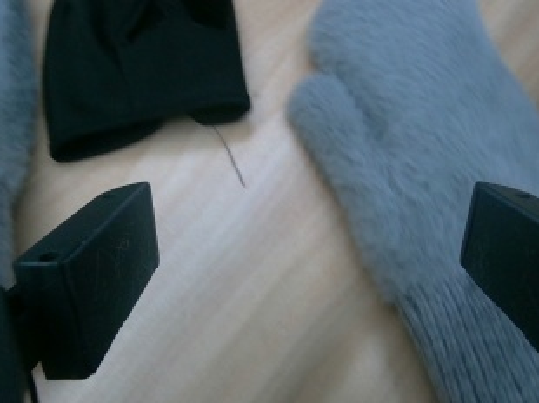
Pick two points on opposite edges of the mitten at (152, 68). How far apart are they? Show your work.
Actual size ≈ 9.0 cm
Edge pixels: (43, 82), (238, 57)
Apparent size = sqrt((238 - 43)^2 + (82 - 57)^2) = 197 px
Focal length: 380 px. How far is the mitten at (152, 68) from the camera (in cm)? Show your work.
Depth = focal length * actual size / apparent size = 380 * 9.0 / 197 = 17.4 cm
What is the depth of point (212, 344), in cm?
13.6
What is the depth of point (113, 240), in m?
0.076
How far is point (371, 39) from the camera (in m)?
0.180
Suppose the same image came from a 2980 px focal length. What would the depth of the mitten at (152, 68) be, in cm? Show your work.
Depth = focal length * actual size / apparent size = 2980 * 9.0 / 197 = 136.1 cm
